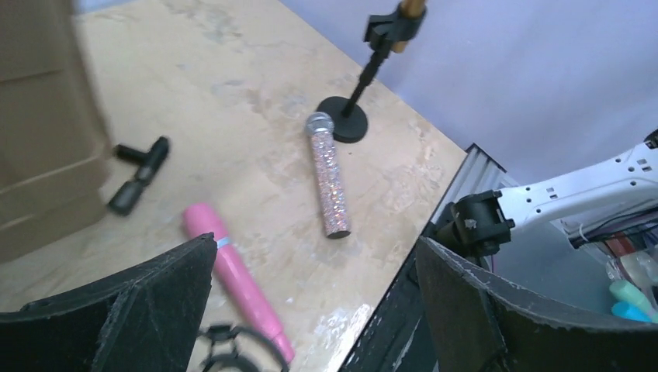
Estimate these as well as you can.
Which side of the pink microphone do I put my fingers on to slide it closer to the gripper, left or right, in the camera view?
Left.
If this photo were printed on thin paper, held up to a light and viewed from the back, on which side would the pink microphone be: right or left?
Right.
